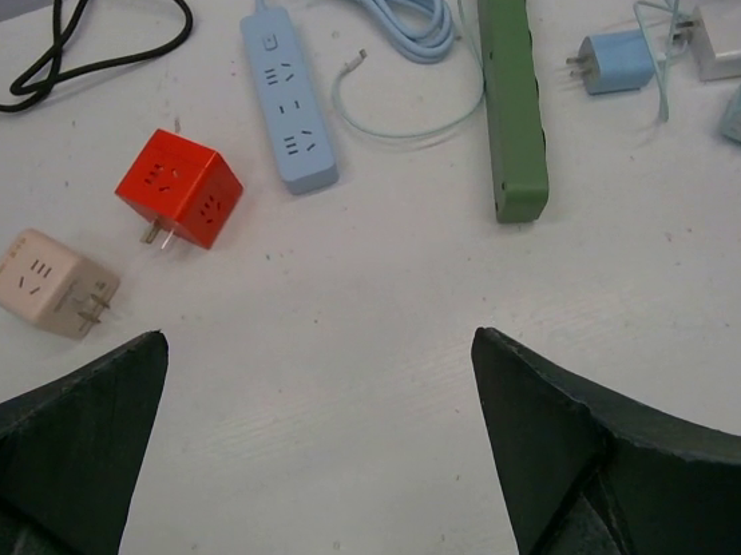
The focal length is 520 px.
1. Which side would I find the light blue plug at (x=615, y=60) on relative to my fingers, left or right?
With the gripper as reference, the light blue plug at (x=615, y=60) sits to the right.
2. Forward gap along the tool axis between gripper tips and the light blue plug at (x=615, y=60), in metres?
The gripper's remaining advance to be level with the light blue plug at (x=615, y=60) is 0.281 metres.
